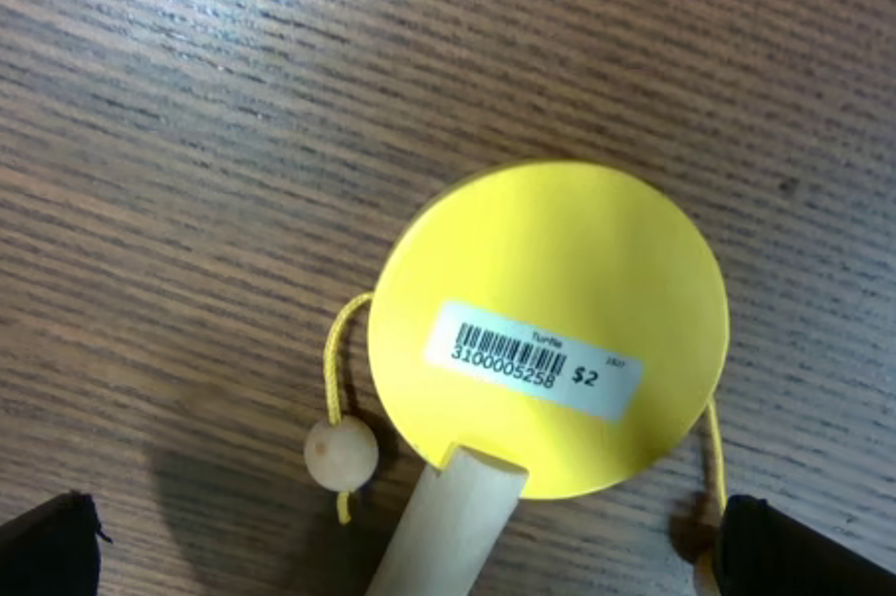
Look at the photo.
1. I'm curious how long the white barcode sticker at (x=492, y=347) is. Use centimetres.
Roughly 3.0 centimetres at its longest.
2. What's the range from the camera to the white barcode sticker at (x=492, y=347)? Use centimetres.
The camera is 9.0 centimetres from the white barcode sticker at (x=492, y=347).
